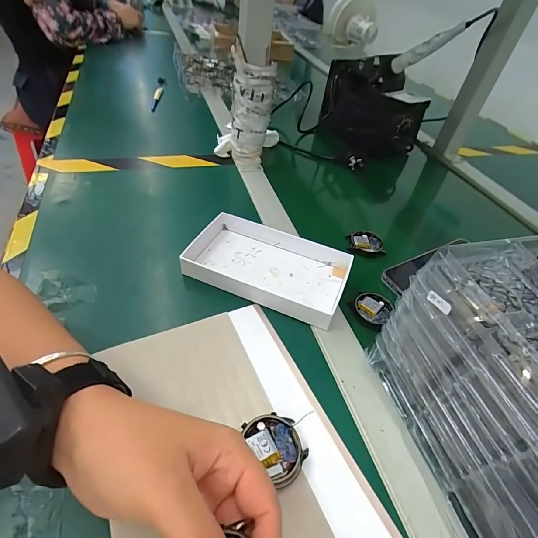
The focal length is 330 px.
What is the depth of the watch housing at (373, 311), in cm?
37.1
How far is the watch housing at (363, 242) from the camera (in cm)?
45.4
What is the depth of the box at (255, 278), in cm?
37.8
